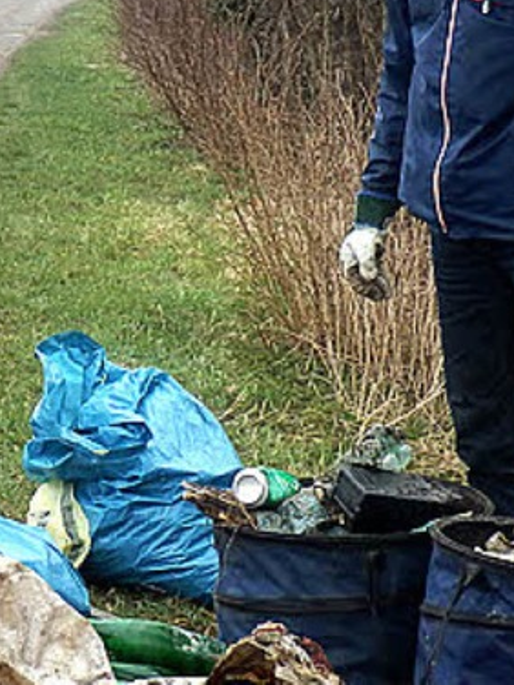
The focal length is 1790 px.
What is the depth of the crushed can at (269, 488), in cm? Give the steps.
Edge pixels: (230, 489), (300, 486)
True size: about 16.2 cm
Apparent size = sqrt((300 - 230)^2 + (489 - 486)^2) = 70 px
Distance = focal length * true size / apparent size = 1790 * 16.2 / 70 = 414.3 cm
